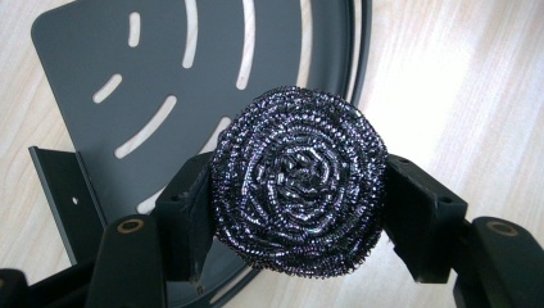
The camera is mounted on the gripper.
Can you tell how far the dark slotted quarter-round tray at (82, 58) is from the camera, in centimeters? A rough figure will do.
That's 19 cm.
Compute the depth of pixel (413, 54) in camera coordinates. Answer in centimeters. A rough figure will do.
20 cm or so.
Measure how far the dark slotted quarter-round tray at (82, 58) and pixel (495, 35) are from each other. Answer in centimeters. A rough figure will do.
It's about 29 cm.
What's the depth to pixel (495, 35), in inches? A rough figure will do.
8 in or so.
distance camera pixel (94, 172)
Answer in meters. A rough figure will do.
0.19 m.
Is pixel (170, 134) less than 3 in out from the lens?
no
